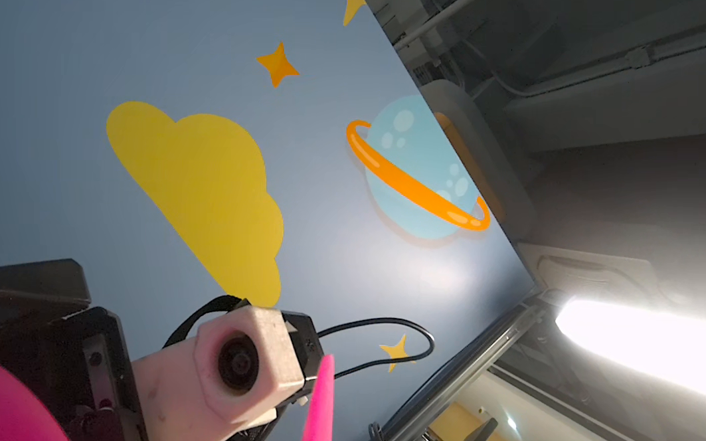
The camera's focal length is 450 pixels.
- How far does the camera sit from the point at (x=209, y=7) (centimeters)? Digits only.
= 65.0
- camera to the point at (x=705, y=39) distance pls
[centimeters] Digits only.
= 221.8
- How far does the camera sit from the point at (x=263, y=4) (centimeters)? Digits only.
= 67.8
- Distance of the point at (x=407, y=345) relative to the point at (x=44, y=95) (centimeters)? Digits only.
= 67.7
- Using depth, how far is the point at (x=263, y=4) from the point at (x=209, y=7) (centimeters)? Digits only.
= 7.8
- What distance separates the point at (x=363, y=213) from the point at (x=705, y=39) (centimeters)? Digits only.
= 212.8
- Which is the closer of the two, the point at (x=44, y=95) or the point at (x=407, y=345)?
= point at (x=44, y=95)
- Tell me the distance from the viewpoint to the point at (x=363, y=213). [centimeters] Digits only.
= 76.2
